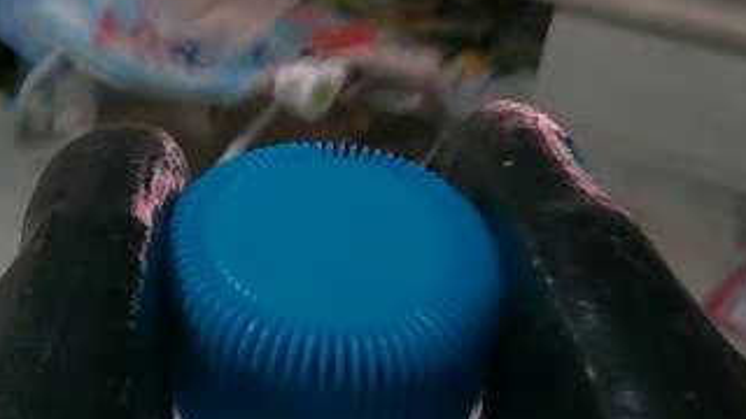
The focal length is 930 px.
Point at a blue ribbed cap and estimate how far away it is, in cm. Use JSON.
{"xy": [339, 280], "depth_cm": 7.4}
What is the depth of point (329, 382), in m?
0.069
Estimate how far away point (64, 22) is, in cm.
123.1
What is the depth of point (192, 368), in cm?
7.5
